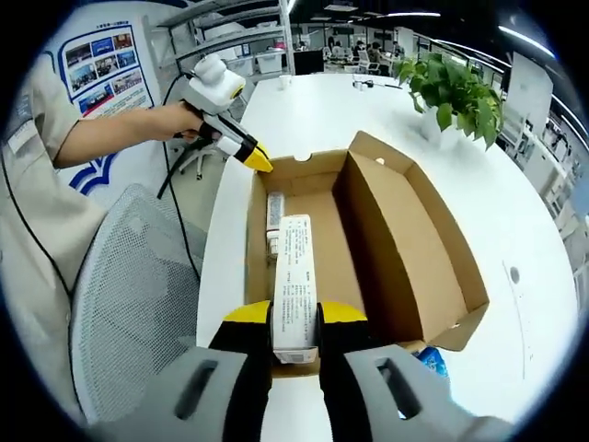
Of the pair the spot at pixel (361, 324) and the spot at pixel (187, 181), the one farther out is the spot at pixel (187, 181).
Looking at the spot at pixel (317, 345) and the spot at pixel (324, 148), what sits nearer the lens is the spot at pixel (317, 345).
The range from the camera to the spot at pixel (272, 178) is 32 cm.
